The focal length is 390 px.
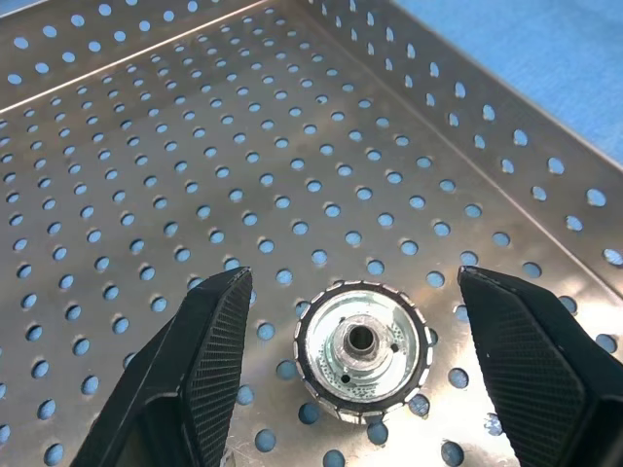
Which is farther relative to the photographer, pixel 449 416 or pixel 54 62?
pixel 54 62

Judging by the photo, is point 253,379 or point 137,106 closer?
point 253,379

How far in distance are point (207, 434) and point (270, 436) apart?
0.287 ft

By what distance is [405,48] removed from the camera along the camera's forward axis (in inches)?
7.76

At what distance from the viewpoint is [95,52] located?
242mm

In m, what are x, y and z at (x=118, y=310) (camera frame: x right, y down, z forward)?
(-0.084, 0.035, 0.173)

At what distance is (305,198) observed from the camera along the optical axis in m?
0.20

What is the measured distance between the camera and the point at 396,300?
13.5 cm

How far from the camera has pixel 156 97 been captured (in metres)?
0.24

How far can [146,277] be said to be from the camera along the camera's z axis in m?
0.18

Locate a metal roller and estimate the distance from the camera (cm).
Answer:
(362, 350), 12.4 cm

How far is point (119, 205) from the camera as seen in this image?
0.662 ft

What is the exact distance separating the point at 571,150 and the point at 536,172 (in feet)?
0.06

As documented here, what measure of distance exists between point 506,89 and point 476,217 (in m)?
0.06

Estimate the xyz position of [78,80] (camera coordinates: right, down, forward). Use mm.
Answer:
(-148, -100, 249)

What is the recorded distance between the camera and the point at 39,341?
17.0cm

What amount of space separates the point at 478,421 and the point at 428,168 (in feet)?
0.38

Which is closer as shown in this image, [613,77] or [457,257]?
[457,257]
